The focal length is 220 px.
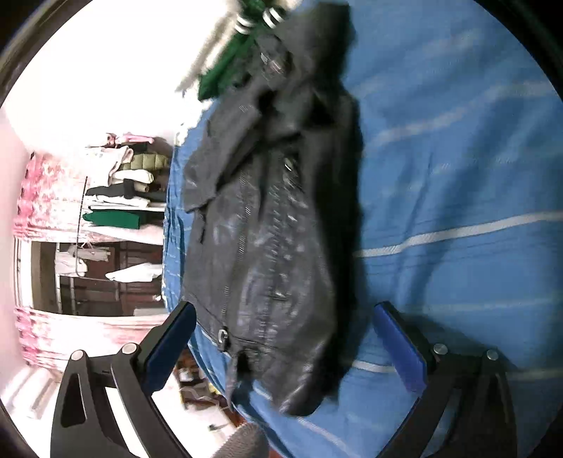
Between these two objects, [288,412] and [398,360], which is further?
[288,412]

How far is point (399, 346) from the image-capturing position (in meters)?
0.077

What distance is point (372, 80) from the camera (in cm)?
12.5

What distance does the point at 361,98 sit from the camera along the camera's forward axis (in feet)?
0.449

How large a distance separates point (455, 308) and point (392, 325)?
39mm

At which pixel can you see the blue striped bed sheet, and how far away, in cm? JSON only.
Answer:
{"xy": [457, 176], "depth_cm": 8.3}

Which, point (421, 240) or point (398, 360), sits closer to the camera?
point (398, 360)

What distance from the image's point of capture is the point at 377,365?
116mm

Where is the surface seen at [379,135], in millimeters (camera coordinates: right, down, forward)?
(66, -72, 126)

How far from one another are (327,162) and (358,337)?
0.405ft

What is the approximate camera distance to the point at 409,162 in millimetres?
109

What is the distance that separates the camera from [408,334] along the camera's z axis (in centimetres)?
7.5

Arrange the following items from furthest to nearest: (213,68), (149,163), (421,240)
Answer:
1. (149,163)
2. (213,68)
3. (421,240)

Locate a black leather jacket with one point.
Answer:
(271, 226)

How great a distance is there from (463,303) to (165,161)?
7.573 ft

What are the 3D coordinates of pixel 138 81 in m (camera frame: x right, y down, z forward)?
(-1.172, -1.283, 1.100)

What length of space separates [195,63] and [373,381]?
75.2cm

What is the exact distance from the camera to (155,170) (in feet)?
5.827

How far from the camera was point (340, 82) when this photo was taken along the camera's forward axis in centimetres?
15.3
